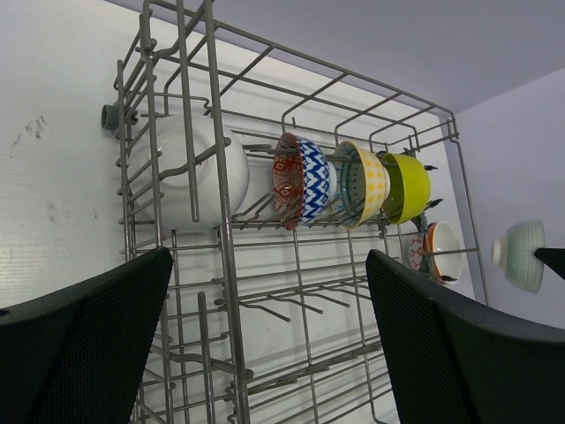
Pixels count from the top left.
the white bowl at 175,215 horizontal offset from tool tip (mm)	91 left
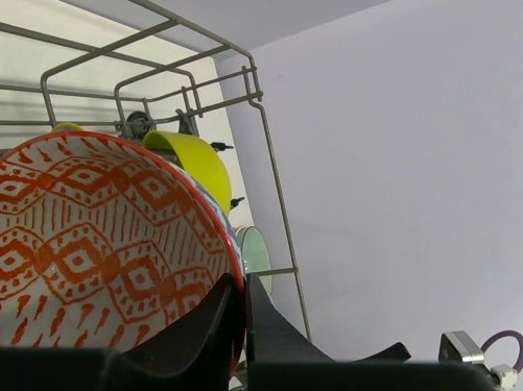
the yellow bowl at 198,157 horizontal offset from tool tip (mm)	45 left
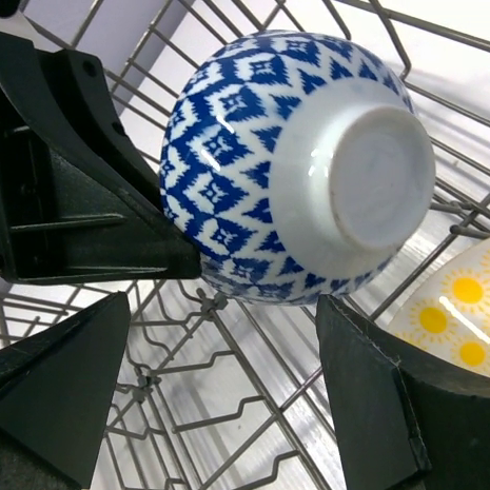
the bowl at 297,162 horizontal offset from tool tip (mm)	24 right
